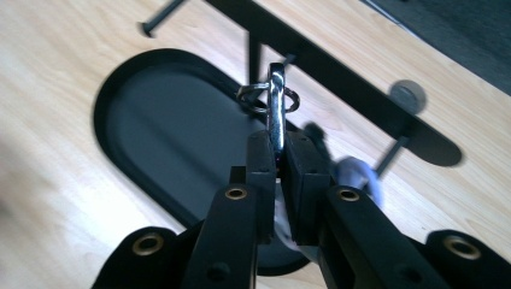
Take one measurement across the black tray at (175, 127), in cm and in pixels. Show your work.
Real size ≈ 16.0 cm
Edges: (132, 179), (215, 68)
Apparent size = √((215 - 132)² + (179 - 68)²) = 139 px
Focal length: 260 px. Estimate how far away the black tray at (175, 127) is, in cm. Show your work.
Distance from the camera = focal length · real size / apparent size = 260 · 16.0 / 139 = 29.9 cm
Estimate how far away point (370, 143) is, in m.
0.314
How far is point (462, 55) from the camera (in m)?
1.087
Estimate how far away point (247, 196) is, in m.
0.073
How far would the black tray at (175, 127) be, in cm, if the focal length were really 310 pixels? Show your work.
Distance from the camera = focal length · real size / apparent size = 310 · 16.0 / 139 = 35.7 cm
